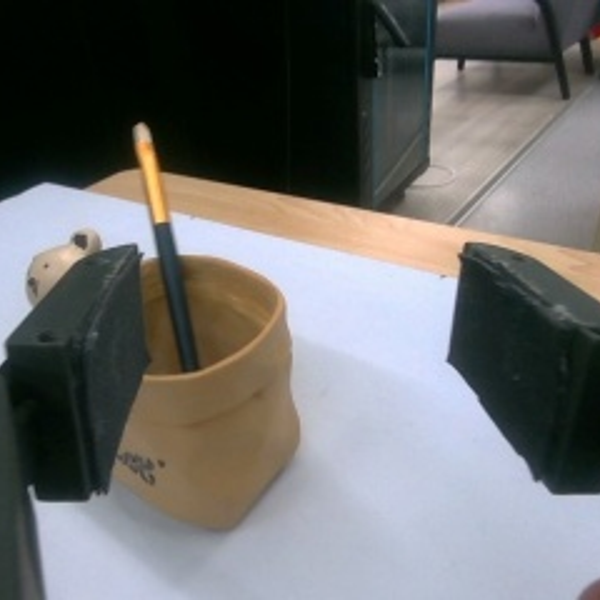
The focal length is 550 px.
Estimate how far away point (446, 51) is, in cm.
298.1
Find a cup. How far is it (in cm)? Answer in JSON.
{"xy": [208, 446], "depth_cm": 17.3}
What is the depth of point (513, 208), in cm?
187.1
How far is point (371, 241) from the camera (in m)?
0.405
